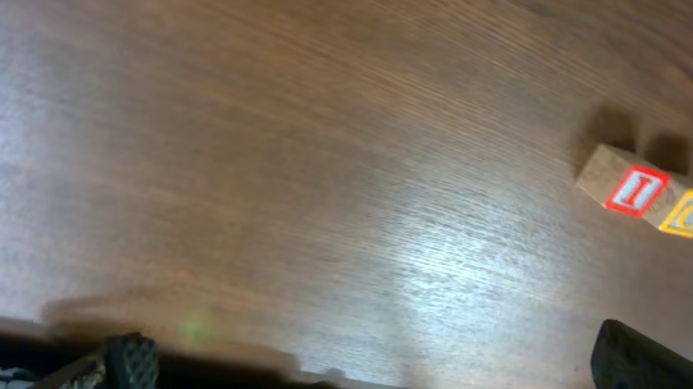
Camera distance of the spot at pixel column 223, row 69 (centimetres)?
Maybe 21.3 cm.
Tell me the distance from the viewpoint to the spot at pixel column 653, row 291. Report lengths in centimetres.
About 32.4 cm.
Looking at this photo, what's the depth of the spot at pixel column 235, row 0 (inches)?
7.8 in from the camera.
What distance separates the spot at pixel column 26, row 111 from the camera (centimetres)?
It's about 21.6 cm away.
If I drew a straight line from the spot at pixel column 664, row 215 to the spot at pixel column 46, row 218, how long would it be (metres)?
The distance is about 0.372 m.
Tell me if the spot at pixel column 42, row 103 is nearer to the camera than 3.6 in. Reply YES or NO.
NO
